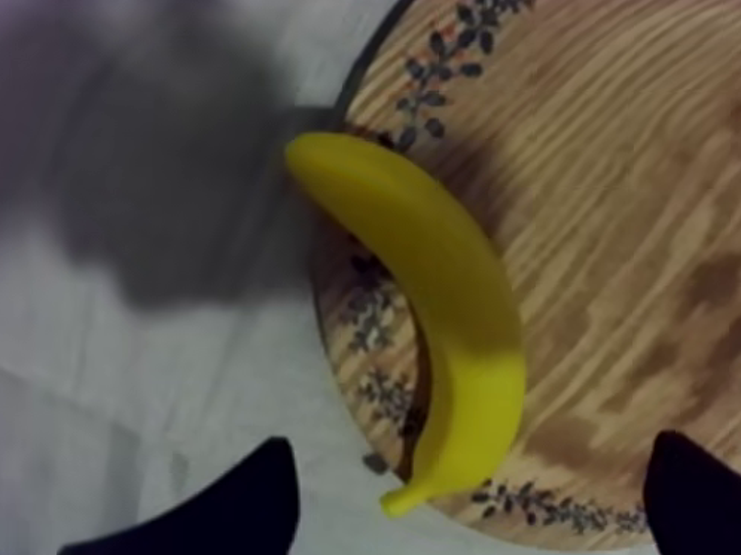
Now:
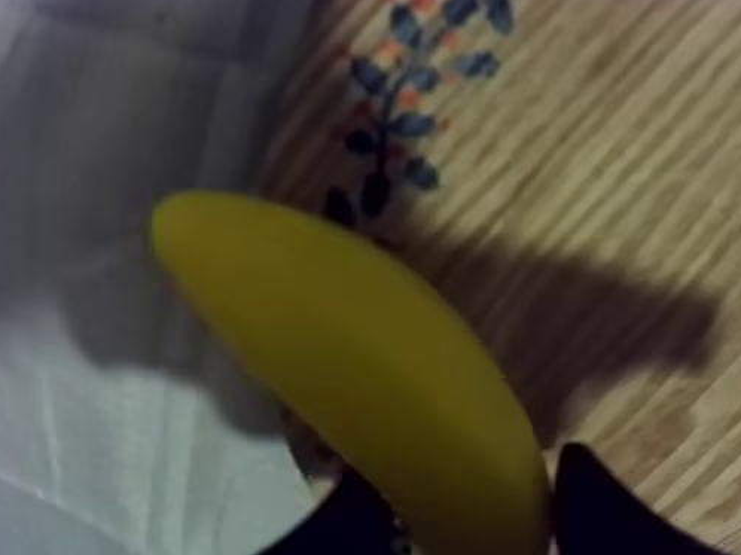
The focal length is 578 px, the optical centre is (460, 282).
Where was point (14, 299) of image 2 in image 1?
[102, 197]
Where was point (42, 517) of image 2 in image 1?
[55, 419]
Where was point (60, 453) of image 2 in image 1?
[99, 342]
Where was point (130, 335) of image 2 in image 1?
[200, 226]
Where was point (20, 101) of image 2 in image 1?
[155, 47]
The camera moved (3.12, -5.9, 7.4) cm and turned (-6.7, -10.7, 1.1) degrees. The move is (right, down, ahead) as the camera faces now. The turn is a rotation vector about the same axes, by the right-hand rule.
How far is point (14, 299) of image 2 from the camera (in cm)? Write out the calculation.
Match in image 1: (102, 197)
Lens distortion: too large to triangulate
Depth ≈ 13.3 cm
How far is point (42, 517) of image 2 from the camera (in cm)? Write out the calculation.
Match in image 1: (55, 419)
Lens distortion: too large to triangulate
Depth ≈ 18.1 cm
